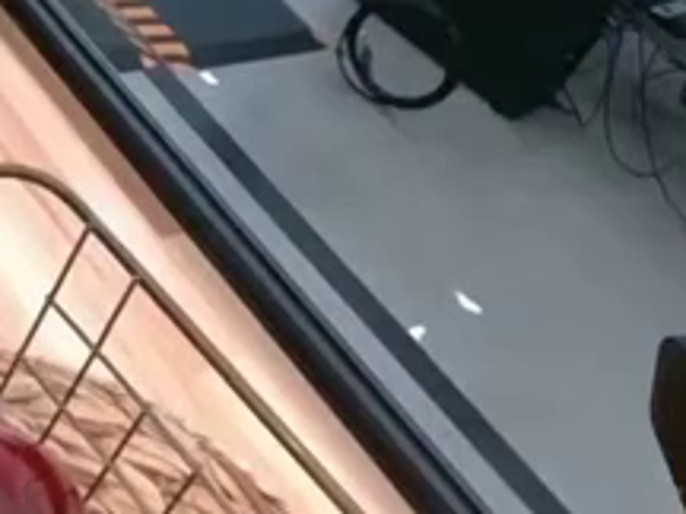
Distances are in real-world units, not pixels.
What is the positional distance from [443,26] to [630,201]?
0.62m

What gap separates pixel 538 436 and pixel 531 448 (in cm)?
3.6

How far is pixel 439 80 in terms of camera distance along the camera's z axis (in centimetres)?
255.3

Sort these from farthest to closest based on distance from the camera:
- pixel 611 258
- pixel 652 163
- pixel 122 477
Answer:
pixel 652 163 > pixel 611 258 > pixel 122 477

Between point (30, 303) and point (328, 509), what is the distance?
0.533 ft

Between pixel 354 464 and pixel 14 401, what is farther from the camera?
pixel 354 464

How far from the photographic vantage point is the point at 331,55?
2.44m

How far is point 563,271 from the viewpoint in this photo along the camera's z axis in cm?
224.7

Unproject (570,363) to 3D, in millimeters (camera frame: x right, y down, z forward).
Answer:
(420, 198, 2037)

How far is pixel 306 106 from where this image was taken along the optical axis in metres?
2.24

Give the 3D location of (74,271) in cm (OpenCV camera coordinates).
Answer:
(-13.0, 0.7, 48.7)

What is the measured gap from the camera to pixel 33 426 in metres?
0.41

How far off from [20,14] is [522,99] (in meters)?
2.03

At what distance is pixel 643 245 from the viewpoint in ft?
8.12

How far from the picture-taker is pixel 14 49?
58.0 cm

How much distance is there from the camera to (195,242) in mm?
536

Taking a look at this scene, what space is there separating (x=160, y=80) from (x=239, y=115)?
0.18 meters

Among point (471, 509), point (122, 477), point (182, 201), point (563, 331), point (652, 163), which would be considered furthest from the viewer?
point (652, 163)

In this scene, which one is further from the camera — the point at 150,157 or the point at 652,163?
the point at 652,163

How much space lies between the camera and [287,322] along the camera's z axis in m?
0.51

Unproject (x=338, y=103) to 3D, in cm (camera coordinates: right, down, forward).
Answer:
(-1.7, -34.5, 230.2)

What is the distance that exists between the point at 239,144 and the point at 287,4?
638 millimetres
